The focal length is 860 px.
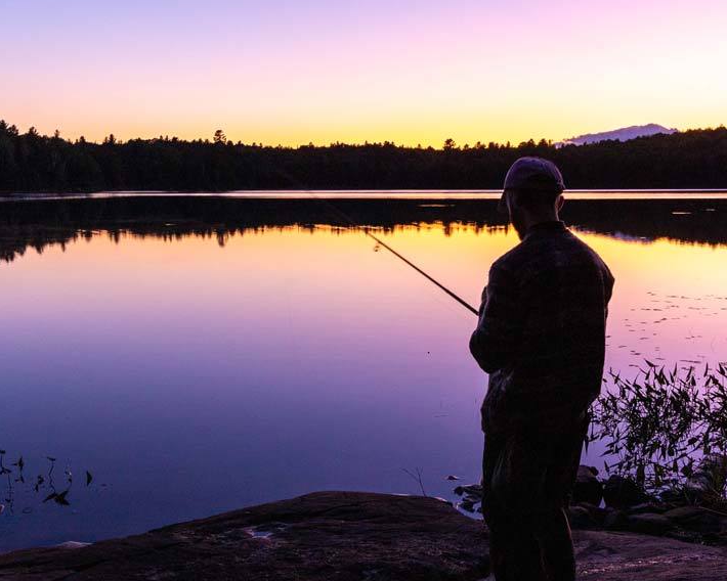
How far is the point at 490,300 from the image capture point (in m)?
4.08

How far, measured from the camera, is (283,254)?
43041 mm

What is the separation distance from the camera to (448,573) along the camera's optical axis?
6684mm

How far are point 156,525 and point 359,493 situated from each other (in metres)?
2.46

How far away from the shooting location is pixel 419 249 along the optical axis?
133 ft

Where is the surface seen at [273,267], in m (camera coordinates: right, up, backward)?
(-3.85, 0.96, -37.15)

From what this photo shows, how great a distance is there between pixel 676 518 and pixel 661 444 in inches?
132

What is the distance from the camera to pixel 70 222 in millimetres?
62096

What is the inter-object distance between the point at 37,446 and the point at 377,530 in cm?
674

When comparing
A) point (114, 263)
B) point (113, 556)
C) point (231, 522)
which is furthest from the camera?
point (114, 263)

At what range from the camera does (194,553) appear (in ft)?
21.8

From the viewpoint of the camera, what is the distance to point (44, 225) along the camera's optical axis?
5868 centimetres

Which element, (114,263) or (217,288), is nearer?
(217,288)

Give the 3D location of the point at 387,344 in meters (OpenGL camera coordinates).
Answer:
(0.58, -1.30, -20.55)

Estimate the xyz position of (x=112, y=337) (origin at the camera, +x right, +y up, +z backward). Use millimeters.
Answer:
(-6222, -1169, -21310)

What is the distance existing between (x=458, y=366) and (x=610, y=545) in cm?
1072

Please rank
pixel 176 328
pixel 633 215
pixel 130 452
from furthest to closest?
pixel 633 215 → pixel 176 328 → pixel 130 452

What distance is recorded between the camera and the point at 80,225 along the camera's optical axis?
58.4 m

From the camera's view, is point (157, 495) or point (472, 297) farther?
point (472, 297)

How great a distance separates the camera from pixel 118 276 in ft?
109

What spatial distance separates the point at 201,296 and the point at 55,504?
1835 cm

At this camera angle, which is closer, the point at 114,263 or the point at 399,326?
the point at 399,326

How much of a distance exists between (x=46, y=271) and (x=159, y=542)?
29.5 m
